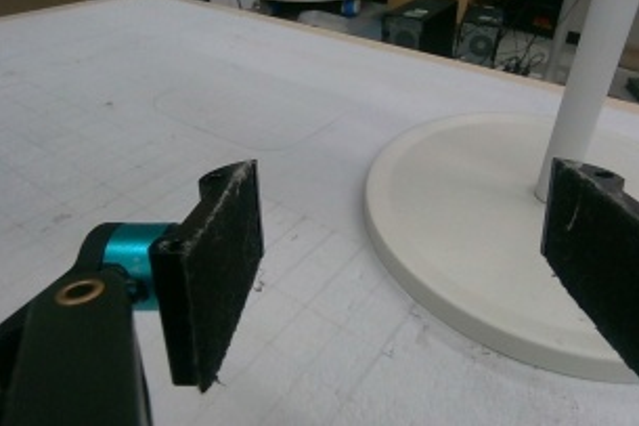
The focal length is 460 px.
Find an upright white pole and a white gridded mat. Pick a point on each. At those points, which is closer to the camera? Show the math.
Upright white pole: pixel (600, 49), depth ≈ 20.1 cm
White gridded mat: pixel (70, 101), depth ≈ 36.2 cm
Comparison: 20.1 < 36.2
Closer to the camera: upright white pole
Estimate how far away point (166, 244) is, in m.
0.071
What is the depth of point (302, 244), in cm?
23.3
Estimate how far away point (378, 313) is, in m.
0.198
